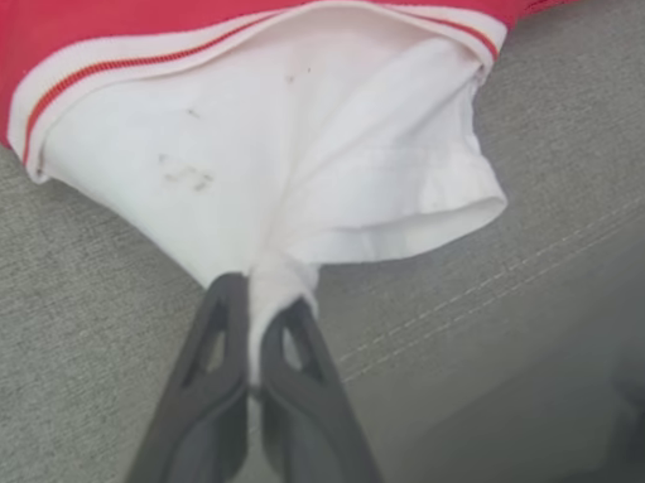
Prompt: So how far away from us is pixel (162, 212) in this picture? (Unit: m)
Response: around 0.152 meters

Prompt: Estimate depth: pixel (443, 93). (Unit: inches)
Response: around 7.0 inches

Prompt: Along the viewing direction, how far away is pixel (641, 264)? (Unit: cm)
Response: around 26.0 centimeters

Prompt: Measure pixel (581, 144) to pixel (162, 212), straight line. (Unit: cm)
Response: around 16.6 centimeters

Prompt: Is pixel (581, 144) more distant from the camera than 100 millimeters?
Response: yes

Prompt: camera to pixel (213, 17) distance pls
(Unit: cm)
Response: around 19.7 centimeters

